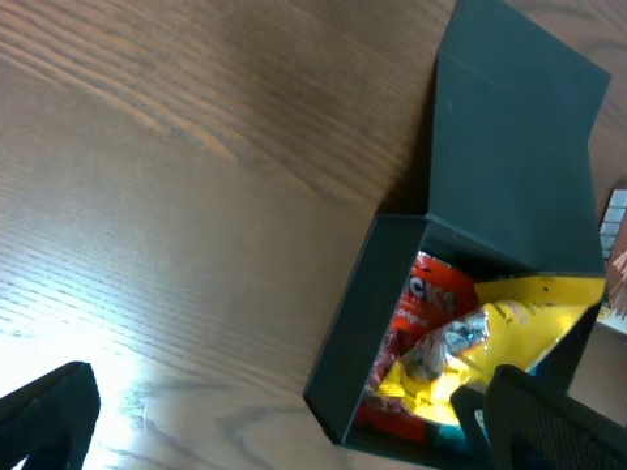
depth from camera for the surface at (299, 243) The surface at (299, 243) sits about 37.4 centimetres away.
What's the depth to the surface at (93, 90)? The camera is 31.0 centimetres from the surface at (93, 90).
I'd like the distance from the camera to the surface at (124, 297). Estimated at 33.0 centimetres.
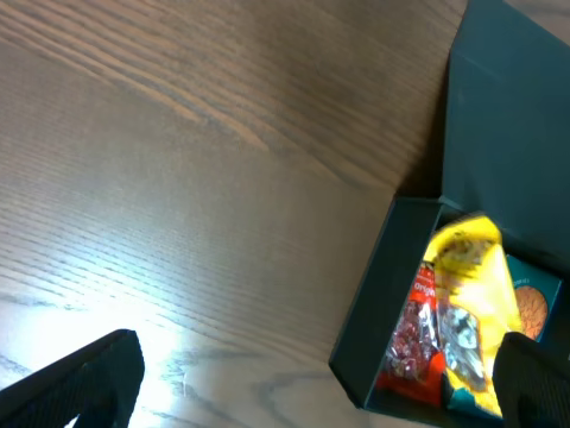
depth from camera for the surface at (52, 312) The surface at (52, 312) sits about 33.3 centimetres away.
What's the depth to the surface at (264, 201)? The camera is 36.0 centimetres from the surface at (264, 201).
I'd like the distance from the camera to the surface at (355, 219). Estimated at 37.9 centimetres.
